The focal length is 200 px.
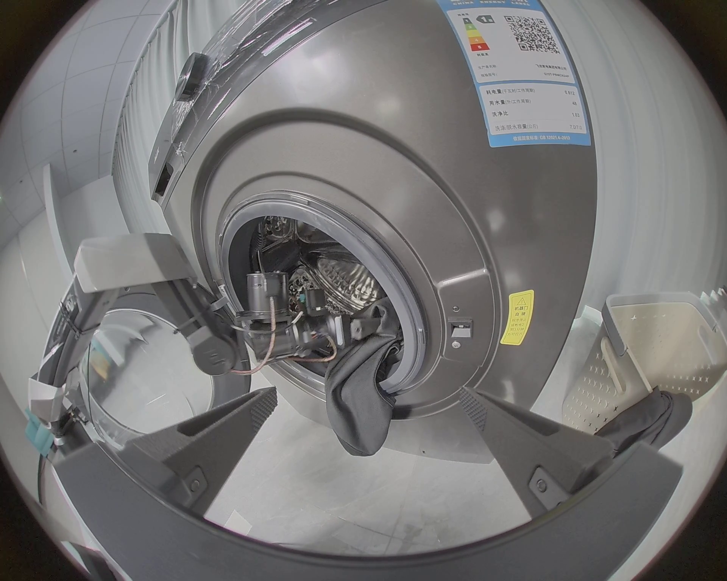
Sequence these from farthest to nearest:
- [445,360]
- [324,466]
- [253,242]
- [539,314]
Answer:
[324,466]
[253,242]
[445,360]
[539,314]

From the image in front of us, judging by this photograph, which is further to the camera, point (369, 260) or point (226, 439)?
point (369, 260)

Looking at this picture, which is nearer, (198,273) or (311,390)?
(198,273)

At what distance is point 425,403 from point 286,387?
0.357 metres

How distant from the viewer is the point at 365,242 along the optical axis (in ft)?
0.512

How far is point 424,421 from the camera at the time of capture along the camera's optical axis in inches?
10.95

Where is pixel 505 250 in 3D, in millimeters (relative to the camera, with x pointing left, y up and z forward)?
(-93, 26, 112)

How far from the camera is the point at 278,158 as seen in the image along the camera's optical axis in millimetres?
143

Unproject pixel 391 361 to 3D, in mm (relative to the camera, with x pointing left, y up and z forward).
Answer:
(-40, -106, 278)

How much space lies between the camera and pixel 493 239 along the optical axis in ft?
0.368

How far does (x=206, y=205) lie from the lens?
8.53 inches

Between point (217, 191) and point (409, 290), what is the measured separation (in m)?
0.256

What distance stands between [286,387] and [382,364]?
12.62 inches

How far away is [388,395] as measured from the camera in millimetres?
276

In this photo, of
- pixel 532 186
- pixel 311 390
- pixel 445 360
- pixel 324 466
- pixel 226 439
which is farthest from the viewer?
pixel 324 466

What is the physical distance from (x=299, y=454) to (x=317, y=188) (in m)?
0.706

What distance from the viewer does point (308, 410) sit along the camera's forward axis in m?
0.505

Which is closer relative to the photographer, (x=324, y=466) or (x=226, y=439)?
(x=226, y=439)

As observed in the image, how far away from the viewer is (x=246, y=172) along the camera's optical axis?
16.4cm

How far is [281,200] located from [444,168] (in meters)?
0.141

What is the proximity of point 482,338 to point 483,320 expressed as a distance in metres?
0.021

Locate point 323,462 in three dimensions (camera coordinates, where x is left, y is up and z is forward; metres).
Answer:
(0.118, -0.505, 0.452)

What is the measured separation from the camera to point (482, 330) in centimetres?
15.5
